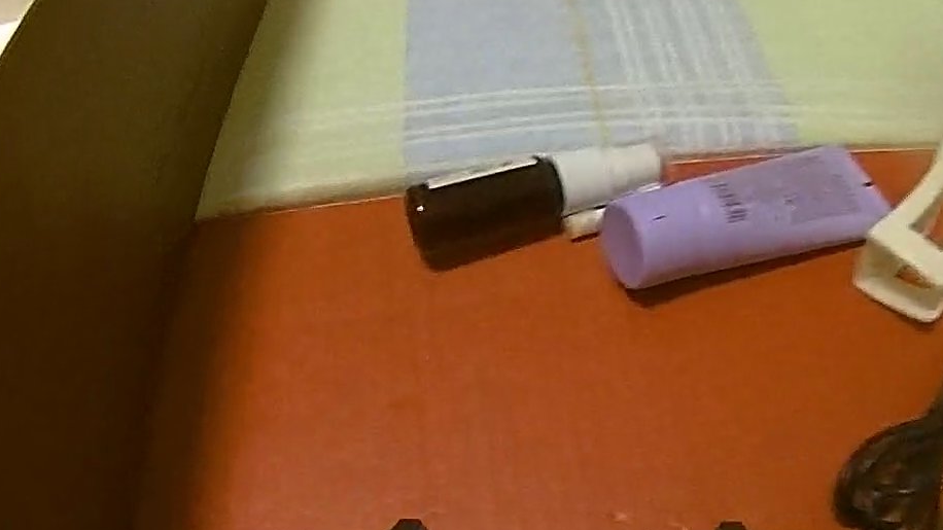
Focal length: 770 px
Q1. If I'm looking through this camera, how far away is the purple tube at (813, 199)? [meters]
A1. I'd say 0.250 m.

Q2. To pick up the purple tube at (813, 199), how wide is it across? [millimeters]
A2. roughly 31 mm

